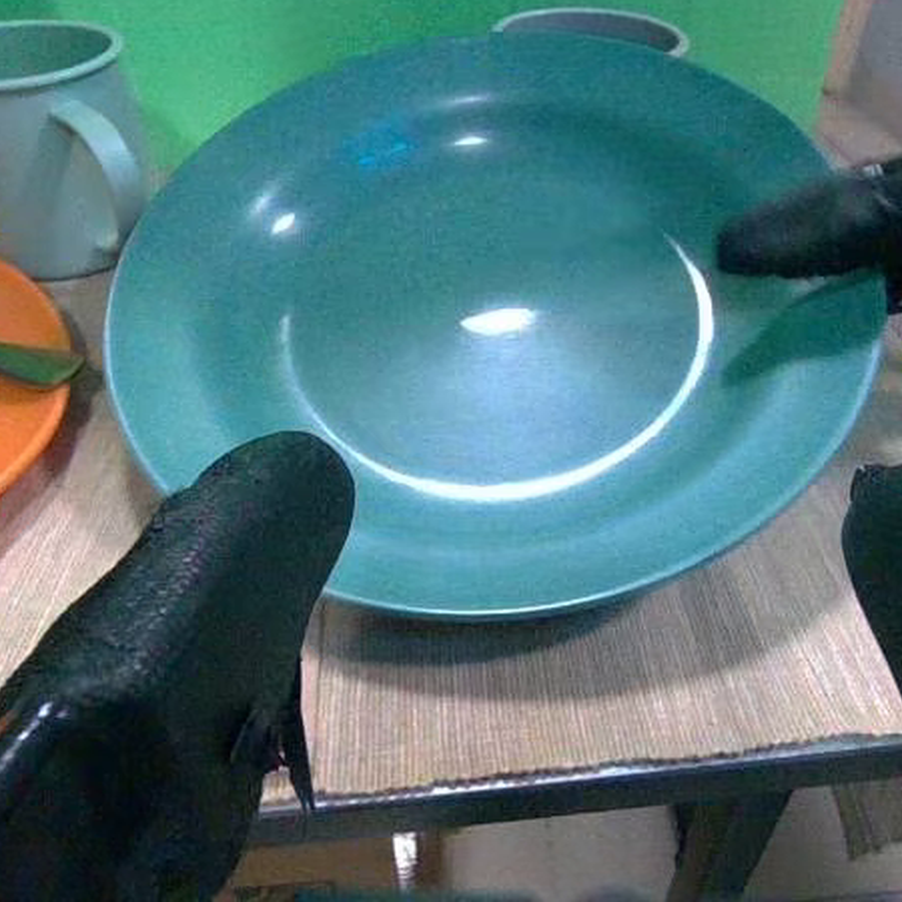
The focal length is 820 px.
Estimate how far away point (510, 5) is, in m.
0.379
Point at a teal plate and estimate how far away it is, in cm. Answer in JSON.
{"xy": [431, 261], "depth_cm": 27.5}
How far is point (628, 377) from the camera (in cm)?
24.6
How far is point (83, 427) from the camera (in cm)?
24.6
